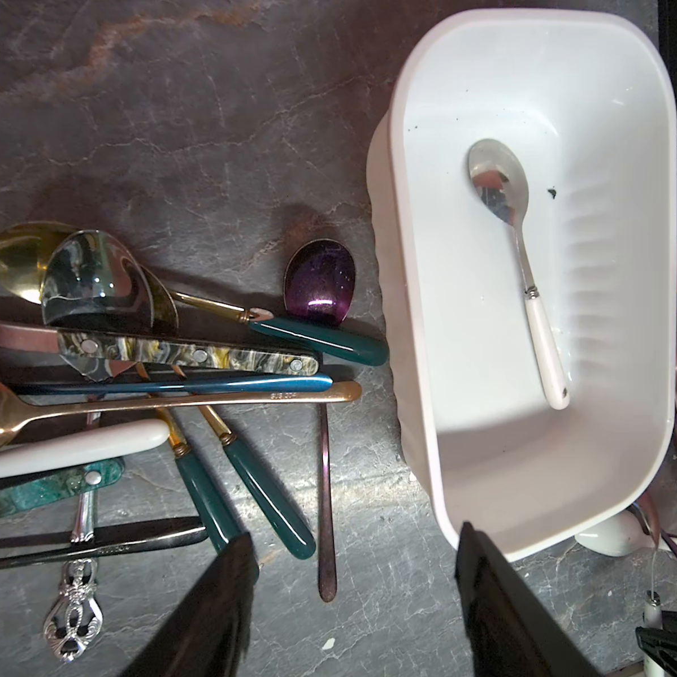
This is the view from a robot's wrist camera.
Prompt: How far left/right must the TCP travel to sit in line with the spoon at (495, 170)? Round it. Tell me briefly.
Response: Approximately 8 centimeters right.

Prompt: camera image wise should i go up or down to be aiming at the white storage box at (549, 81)
Tell me briefly.
Response: Move the hand up.

Prompt: Sideways adjustment for the white storage box? Round it. Tell me briefly.
Response: Approximately 11 centimeters right.

Prompt: How far is it, along the gripper's heading, from the fingertips to the spoon at (495, 170)? Round it. Tell me briefly.
Response: I'd say 19 centimeters.

Prompt: Is the white storage box still farther away than 35 centimeters along the line the tool tip is pointing? Write 1 for yes and 0 for no.
Response: 0

